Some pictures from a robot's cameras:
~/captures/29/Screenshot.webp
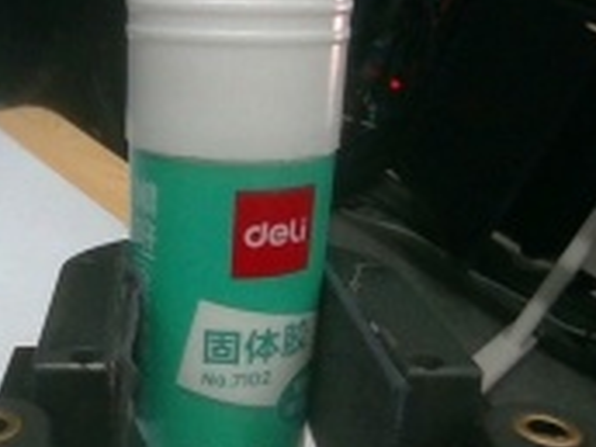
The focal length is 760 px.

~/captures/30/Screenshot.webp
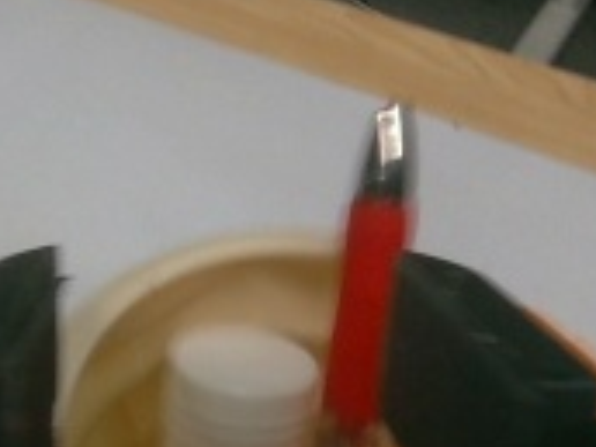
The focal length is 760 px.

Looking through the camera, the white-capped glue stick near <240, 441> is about 4.9 inches away.
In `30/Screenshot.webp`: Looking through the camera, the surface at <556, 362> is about 3.1 inches away.
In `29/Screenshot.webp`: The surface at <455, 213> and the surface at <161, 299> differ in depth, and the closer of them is the surface at <161, 299>.
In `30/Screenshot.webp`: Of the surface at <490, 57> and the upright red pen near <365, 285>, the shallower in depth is the upright red pen near <365, 285>.
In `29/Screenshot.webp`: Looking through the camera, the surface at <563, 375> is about 70.9 inches away.
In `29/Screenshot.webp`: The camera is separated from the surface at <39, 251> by 17.6 inches.
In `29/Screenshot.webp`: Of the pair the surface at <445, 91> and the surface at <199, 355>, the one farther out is the surface at <445, 91>.
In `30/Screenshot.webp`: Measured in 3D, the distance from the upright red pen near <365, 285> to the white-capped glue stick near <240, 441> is 1.4 inches.
